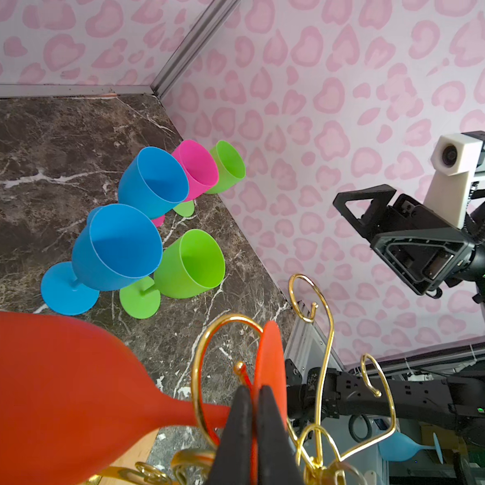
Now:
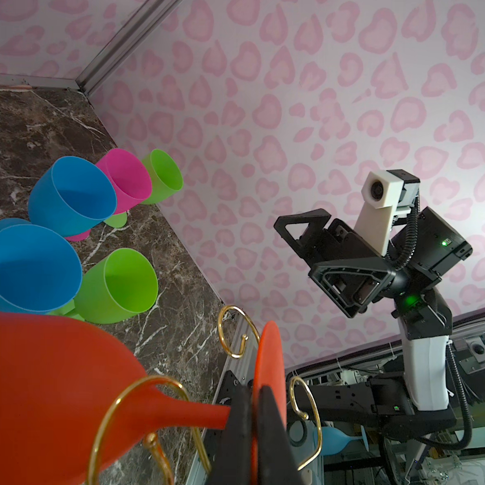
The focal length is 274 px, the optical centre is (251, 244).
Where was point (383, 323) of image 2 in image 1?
[462, 322]
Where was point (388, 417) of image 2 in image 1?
[470, 420]
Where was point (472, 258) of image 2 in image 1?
out of view
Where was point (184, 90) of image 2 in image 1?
[246, 83]
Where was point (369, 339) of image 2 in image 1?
[444, 339]
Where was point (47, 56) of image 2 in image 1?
[129, 65]
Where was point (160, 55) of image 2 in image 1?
[223, 53]
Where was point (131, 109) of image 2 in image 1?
[197, 107]
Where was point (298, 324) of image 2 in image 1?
[361, 318]
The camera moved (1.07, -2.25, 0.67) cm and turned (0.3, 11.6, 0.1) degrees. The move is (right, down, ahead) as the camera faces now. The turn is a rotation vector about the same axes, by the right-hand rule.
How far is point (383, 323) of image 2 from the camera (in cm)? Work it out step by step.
Match in image 1: (462, 322)
Lens distortion: small, but non-square pixels can throw off triangulation
Depth by eye ≈ 83.5 cm
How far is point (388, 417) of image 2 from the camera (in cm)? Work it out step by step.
Match in image 1: (470, 420)
Lens distortion: small, but non-square pixels can throw off triangulation
Depth by eye ≈ 49.8 cm
